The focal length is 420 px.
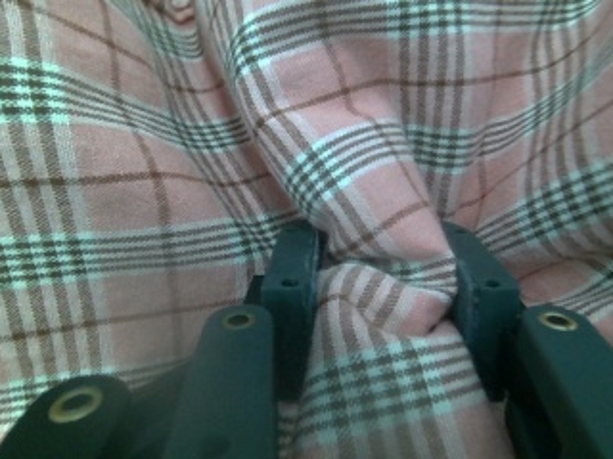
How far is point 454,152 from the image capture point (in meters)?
0.11

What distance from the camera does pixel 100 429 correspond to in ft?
0.18

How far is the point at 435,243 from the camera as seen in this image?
0.283ft

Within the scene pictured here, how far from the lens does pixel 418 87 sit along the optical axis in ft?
0.32

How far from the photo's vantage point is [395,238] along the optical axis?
87 mm

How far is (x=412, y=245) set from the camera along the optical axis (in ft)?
0.28

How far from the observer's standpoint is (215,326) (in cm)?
7.0

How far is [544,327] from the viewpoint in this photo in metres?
0.07

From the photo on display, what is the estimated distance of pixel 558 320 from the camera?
2.74 inches
